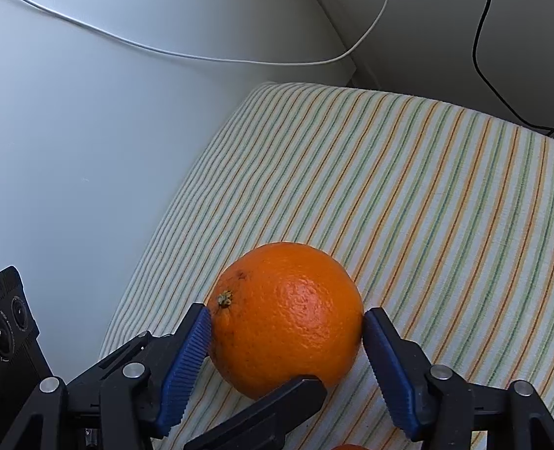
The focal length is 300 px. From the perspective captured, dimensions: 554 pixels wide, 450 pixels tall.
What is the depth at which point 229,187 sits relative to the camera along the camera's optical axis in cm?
21.8

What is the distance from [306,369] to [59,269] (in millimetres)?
223

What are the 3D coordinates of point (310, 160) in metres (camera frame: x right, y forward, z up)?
(0.020, 0.182, 0.040)

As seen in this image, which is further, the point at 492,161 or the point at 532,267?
the point at 492,161

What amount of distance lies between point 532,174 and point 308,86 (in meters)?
0.175

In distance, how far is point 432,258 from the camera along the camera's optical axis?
12.1 centimetres

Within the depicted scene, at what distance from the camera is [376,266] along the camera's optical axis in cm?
13.4

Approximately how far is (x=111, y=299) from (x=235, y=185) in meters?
0.163

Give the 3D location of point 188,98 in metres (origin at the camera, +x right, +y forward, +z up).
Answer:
(-0.077, 0.240, 0.110)

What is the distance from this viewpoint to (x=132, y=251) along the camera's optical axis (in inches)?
9.87

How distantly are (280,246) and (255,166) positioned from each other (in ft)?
0.341

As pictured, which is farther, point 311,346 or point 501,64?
point 501,64

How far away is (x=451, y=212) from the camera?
12.2cm

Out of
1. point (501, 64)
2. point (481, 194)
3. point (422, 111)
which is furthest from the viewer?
point (501, 64)

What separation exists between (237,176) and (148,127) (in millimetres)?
91

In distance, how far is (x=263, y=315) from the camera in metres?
0.101

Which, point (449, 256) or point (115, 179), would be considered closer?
point (449, 256)

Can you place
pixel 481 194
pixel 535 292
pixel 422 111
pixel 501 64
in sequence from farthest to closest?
pixel 501 64
pixel 422 111
pixel 481 194
pixel 535 292

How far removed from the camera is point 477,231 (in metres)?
0.112

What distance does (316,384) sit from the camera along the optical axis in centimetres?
8.8

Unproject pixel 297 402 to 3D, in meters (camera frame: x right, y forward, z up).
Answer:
(0.006, 0.085, -0.056)

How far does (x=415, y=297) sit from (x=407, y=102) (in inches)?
4.52

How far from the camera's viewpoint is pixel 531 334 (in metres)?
0.082
